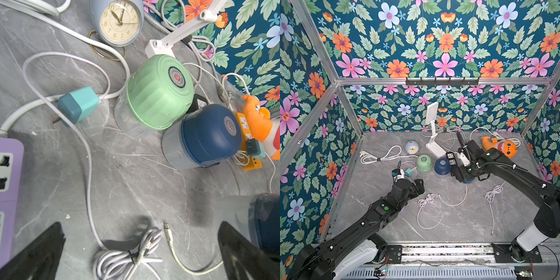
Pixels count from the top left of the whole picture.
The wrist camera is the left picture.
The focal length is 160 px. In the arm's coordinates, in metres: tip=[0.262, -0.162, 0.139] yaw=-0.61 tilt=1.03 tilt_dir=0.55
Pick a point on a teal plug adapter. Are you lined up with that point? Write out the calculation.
Teal plug adapter: at (77, 104)
Where the gripper would land if lowered vertically: (86, 224)
Gap right in the picture ≈ -0.040 m
Gap up in the picture ≈ 0.124 m
Picture right, in the arm's axes = (cos(yaw), sin(yaw)) = (cos(-0.61), sin(-0.61)) = (0.820, -0.573)
Picture up, in the arm's axes = (-sin(yaw), cos(yaw)) = (0.573, 0.820)
Move = gap right × picture right + gap up × picture up = -0.040 × (0.820, -0.573) + 0.124 × (0.573, 0.820) = (0.038, 0.125) m
Target = tip + move = (0.262, -0.162) + (0.038, 0.125) = (0.300, -0.037) m
Distance to move = √(0.038² + 0.125²) = 0.131 m
Lined up (within 0.02 m)? 0.131 ≥ 0.02, so no
